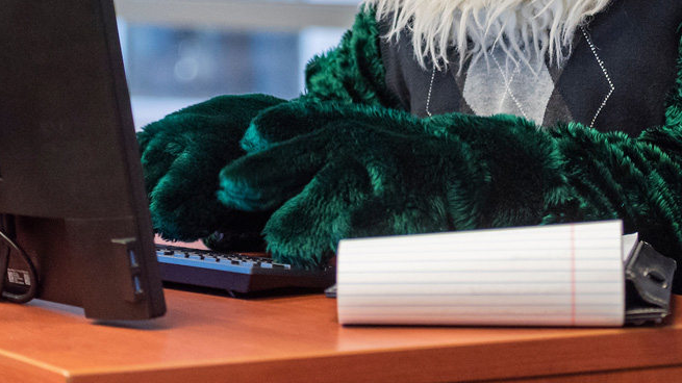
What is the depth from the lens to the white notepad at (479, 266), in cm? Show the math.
Edges: (336, 273), (624, 273)
Real size parallel to the image plane ≈ 22.3 cm
Apparent size = 624 - 336 = 288 px
Focal length ≈ 3020 px
Depth = focal length · real size / apparent size = 3020 · 22.3 / 288 = 233.8 cm
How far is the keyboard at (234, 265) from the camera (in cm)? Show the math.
Edges: (158, 263), (332, 284)
Real size parallel to the image plane ≈ 14.5 cm
Apparent size = √((332 - 158)² + (284 - 263)²) = 175 px
Depth = focal length · real size / apparent size = 3020 · 14.5 / 175 = 250.2 cm
